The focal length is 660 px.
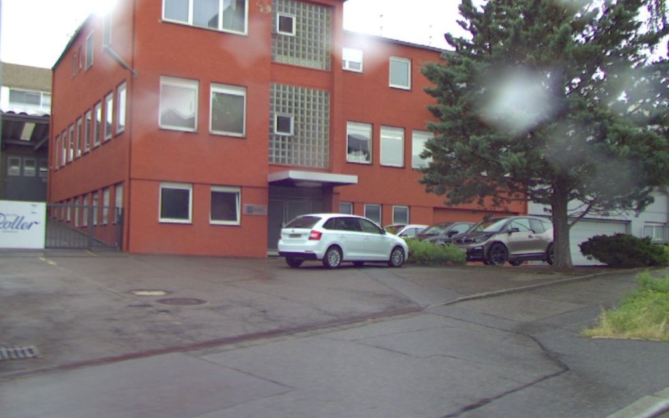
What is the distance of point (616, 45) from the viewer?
1631cm

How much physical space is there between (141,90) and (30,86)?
2580 cm

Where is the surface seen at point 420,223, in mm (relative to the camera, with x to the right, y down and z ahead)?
(3244, 556, 26436)

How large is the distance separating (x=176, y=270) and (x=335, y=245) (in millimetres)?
4711

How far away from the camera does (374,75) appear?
2890cm

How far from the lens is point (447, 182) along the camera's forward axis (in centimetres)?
1668

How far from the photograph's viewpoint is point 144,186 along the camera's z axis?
20101 mm

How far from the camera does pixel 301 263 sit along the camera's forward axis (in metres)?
18.4

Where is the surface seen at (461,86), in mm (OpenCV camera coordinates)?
(2995, -2827, 16475)

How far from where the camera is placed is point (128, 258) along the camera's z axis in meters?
17.0

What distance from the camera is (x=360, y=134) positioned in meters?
30.2

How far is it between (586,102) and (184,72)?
11.8m

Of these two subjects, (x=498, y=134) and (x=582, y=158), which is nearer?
(x=498, y=134)

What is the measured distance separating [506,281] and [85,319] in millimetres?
8337

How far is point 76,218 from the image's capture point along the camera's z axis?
90.1 feet

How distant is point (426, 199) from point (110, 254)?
16198 mm

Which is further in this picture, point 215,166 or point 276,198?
point 276,198

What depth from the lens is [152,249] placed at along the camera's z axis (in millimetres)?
20177

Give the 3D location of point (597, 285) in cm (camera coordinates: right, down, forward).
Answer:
(494, 140, 1341)

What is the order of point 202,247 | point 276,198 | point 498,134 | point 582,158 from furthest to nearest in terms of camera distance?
1. point 276,198
2. point 202,247
3. point 582,158
4. point 498,134

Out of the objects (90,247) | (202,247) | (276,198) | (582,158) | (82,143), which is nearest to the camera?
(582,158)

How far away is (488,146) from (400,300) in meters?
6.45
